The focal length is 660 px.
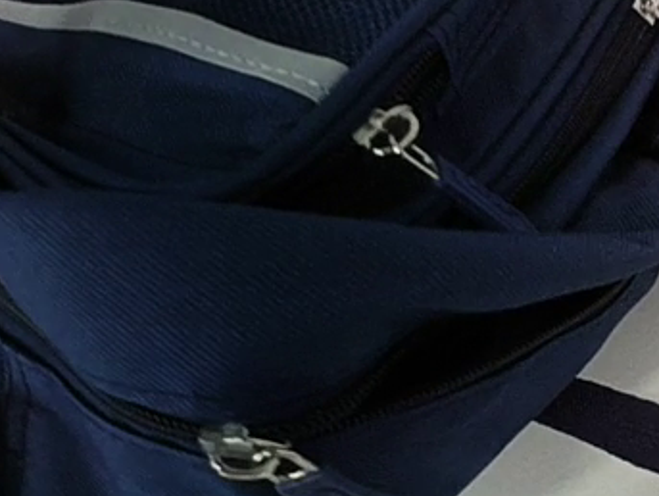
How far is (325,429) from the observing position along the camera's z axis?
108mm

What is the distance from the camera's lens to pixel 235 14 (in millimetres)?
132

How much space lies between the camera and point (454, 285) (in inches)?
3.96

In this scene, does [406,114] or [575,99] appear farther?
[575,99]

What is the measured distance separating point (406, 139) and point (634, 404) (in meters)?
0.17

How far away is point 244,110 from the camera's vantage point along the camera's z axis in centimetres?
11.8

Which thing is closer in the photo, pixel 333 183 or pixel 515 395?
pixel 333 183

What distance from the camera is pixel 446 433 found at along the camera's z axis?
127 millimetres

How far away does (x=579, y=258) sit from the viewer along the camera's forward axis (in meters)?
0.11

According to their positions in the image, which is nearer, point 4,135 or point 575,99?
point 4,135

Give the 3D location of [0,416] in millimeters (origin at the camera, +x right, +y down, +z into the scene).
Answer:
(-72, 37, 130)

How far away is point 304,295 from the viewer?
0.310 ft

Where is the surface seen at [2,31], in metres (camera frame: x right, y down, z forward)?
(-0.091, -0.060, 0.163)

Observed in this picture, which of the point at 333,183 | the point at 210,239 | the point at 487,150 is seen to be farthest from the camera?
the point at 487,150

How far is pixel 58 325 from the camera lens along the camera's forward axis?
9.7 centimetres

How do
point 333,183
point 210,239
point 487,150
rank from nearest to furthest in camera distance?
1. point 210,239
2. point 333,183
3. point 487,150

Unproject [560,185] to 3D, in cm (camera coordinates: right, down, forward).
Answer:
(5.2, -1.4, 14.3)

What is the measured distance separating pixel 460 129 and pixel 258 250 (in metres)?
0.06

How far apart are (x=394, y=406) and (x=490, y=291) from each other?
0.089 ft

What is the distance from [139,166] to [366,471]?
69 mm

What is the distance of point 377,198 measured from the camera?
4.62 inches

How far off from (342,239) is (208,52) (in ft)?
0.18
